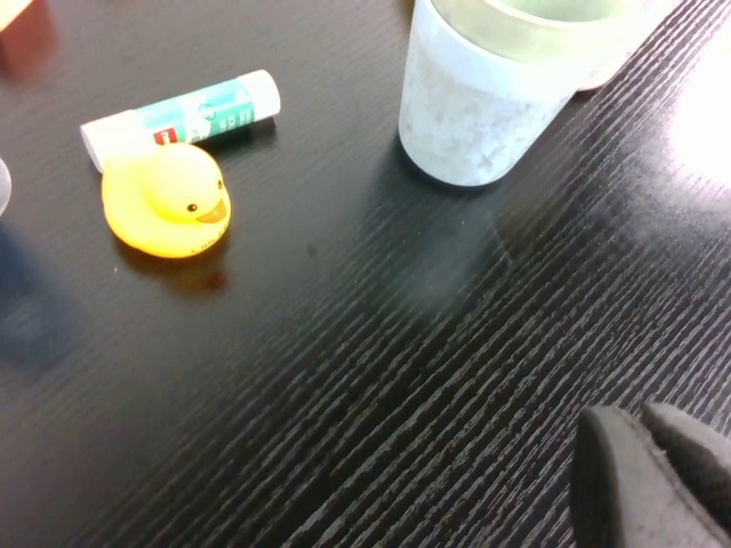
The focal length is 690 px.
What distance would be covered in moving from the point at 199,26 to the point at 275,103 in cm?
7.6

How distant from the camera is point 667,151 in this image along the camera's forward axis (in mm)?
358

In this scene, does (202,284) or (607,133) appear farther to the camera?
(607,133)

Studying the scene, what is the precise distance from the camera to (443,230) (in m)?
0.31

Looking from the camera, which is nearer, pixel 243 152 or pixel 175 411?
pixel 175 411

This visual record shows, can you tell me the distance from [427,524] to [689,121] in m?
0.26

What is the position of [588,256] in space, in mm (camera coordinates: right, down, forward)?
(99, -11, 312)

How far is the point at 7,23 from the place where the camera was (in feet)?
1.07

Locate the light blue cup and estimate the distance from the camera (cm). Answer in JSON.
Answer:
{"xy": [481, 102], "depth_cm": 26.1}

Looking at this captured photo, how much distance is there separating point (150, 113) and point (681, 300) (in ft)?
0.79

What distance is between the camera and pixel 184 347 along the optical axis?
25.8 centimetres

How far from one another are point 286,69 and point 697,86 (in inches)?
8.97

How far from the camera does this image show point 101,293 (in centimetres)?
26.5

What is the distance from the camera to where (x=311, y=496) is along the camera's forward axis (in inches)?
3.28

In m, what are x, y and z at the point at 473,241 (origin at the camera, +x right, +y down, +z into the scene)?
(0.046, -0.017, 0.307)

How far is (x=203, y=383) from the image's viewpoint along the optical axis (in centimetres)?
25.3

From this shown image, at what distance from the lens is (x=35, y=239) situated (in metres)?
0.27

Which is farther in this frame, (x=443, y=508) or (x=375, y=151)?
(x=375, y=151)
